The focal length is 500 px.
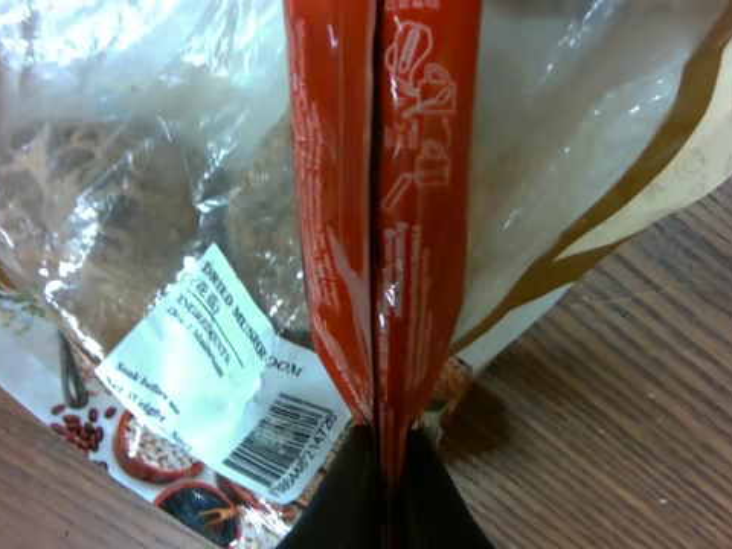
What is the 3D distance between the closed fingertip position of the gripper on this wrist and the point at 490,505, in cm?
4.1

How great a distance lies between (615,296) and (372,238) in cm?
5.9

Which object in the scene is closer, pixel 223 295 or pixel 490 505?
pixel 223 295

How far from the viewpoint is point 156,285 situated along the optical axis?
9.7 centimetres

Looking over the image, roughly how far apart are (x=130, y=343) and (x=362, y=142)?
63 mm

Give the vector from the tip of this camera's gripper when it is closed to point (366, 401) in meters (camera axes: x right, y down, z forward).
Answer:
(-0.005, -0.014, -0.016)

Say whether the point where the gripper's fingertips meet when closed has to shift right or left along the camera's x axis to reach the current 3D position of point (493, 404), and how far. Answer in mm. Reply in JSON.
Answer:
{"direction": "right", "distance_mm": 24}

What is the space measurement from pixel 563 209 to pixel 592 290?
24mm

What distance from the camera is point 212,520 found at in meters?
0.117

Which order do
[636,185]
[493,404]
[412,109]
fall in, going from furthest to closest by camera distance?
[493,404] → [636,185] → [412,109]

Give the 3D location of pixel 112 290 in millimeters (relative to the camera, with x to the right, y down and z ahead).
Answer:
(-49, 3, 98)

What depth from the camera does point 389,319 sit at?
74 mm

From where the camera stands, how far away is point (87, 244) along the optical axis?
9.8cm

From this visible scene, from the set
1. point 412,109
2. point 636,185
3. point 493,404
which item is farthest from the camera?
point 493,404

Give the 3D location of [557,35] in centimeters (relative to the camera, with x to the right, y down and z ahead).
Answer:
(3.2, -4.0, 8.0)

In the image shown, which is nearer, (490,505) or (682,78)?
(682,78)

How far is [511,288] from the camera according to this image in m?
0.094

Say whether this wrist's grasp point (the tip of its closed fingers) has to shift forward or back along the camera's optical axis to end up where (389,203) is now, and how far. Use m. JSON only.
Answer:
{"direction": "back", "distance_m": 0.024}

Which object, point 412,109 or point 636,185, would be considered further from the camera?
point 636,185

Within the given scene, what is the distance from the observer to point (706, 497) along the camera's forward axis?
0.106 m

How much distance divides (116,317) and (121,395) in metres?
0.016

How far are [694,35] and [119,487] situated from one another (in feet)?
0.555

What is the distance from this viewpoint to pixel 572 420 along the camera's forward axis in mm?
109

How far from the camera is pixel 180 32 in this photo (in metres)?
0.091

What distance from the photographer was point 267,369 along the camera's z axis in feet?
0.306

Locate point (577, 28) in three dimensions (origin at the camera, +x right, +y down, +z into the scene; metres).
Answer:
(0.035, -0.041, 0.080)

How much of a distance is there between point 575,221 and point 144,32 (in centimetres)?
8.7
